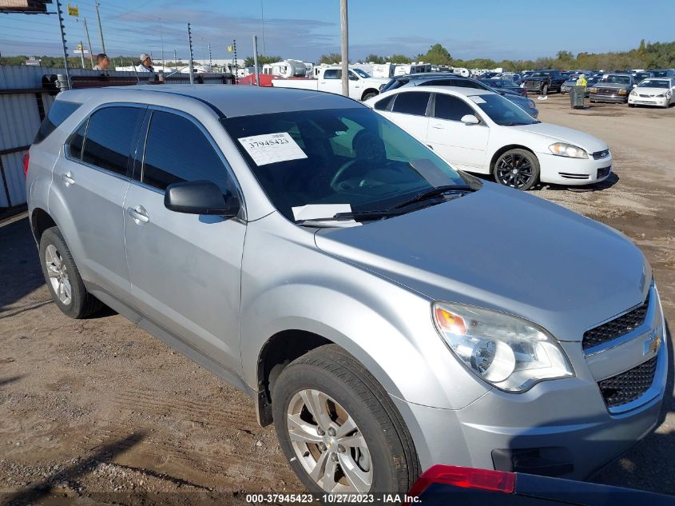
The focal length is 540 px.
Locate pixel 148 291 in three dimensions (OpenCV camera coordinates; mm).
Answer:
(-1149, 233, 3270)

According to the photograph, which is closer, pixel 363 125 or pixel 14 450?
pixel 14 450

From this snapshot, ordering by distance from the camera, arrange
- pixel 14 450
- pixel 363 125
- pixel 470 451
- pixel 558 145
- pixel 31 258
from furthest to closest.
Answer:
pixel 558 145 → pixel 31 258 → pixel 363 125 → pixel 14 450 → pixel 470 451

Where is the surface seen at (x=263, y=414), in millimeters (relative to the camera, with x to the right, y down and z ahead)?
(-383, 832, 2775)

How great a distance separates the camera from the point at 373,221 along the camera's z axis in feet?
8.76

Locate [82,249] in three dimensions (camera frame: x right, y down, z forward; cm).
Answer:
(-183, -3, 386)

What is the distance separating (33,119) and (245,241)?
762 centimetres

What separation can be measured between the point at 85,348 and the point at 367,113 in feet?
8.89

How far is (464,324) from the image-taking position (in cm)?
201

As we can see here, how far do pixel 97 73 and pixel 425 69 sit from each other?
2621 cm

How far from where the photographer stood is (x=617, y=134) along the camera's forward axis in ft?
55.6

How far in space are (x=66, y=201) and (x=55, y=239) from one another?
46 centimetres

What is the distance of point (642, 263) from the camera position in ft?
8.88

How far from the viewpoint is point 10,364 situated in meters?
3.85

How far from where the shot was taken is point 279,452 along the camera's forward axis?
2939 mm

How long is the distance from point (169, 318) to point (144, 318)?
40cm

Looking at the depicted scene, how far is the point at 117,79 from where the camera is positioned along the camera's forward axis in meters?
10.2

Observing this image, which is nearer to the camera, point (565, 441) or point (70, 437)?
point (565, 441)

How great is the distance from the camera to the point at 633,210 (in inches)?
315

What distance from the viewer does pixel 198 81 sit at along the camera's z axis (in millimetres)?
13828

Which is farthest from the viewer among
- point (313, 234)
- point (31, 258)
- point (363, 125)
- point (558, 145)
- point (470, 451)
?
point (558, 145)

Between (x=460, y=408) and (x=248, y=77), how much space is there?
29271 mm

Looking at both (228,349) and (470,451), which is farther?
(228,349)
